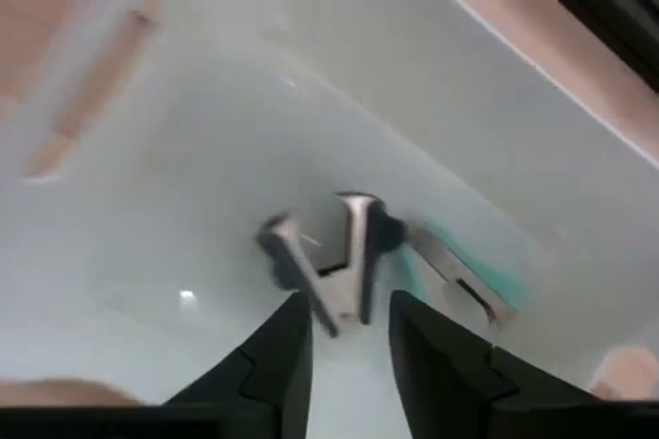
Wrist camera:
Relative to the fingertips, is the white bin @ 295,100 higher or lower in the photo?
higher
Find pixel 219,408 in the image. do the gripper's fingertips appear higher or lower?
higher
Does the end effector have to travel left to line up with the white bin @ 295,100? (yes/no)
yes
